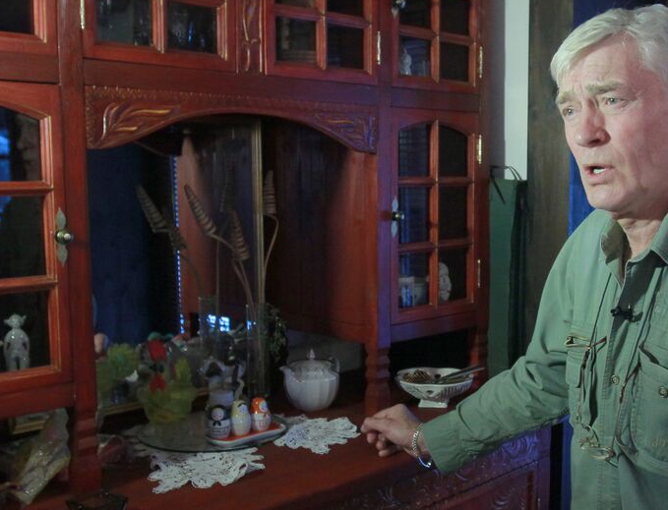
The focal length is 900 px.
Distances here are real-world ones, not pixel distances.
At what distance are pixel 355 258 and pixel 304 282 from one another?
0.21 metres

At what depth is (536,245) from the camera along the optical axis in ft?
8.40

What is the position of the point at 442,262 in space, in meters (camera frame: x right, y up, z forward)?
(0.30, -0.02, 2.44)

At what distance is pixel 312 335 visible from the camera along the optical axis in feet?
8.57

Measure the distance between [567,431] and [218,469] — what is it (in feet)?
3.72

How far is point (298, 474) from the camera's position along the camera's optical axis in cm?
184

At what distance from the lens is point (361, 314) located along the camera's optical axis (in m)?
2.28

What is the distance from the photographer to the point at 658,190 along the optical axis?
1.45 meters

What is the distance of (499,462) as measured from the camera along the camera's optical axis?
2.24 m

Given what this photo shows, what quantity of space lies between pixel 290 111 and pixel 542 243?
0.92m

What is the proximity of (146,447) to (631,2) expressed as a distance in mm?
1863

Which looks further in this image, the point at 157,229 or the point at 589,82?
the point at 157,229

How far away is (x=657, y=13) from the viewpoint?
1450mm

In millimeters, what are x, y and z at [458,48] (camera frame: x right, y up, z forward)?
(339, 557, 2439)

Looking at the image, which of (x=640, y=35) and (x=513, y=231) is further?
(x=513, y=231)

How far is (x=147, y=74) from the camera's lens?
175cm

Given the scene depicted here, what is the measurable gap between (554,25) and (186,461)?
1525 millimetres

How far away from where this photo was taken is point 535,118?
253cm

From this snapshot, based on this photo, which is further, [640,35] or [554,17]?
[554,17]

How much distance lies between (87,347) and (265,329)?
68 centimetres

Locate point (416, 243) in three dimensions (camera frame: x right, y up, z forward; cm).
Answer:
(22, 3, 233)

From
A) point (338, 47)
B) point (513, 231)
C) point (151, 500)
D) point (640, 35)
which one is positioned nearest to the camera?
point (640, 35)

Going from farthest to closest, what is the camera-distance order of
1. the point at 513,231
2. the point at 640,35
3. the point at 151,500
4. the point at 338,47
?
the point at 513,231
the point at 338,47
the point at 151,500
the point at 640,35
